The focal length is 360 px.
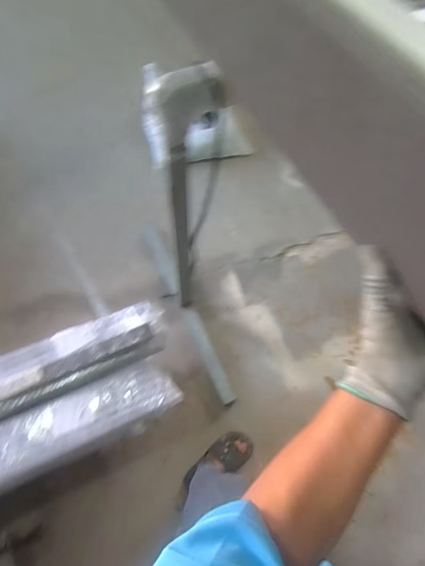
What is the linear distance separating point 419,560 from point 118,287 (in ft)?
4.295

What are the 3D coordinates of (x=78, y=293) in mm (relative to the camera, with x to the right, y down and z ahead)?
(-518, 40, 1407)

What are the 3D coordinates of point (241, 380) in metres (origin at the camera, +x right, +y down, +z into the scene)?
(0.104, 0.357, 1.334)

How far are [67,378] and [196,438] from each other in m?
0.513

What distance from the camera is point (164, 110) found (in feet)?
1.941

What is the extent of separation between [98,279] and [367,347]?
1.235 m

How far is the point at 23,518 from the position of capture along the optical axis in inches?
39.79

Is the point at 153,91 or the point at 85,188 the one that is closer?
the point at 153,91

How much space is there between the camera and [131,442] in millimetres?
1170

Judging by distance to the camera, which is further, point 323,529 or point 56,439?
point 56,439

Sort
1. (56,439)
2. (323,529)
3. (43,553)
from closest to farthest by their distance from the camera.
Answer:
(323,529), (56,439), (43,553)

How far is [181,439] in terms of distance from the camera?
4.012 feet

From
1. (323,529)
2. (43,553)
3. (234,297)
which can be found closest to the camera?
(323,529)

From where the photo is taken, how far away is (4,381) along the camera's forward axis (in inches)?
36.08

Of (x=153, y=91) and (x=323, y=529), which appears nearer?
(x=323, y=529)

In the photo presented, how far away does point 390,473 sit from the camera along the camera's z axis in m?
1.128

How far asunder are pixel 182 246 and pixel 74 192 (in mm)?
837

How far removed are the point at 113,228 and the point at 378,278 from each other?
4.219ft

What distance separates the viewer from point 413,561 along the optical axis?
1074 mm

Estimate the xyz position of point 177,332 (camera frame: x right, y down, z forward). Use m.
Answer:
(-0.123, 0.175, 1.294)

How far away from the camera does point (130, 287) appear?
1414 millimetres

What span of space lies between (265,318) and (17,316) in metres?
0.936

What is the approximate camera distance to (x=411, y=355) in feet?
1.059
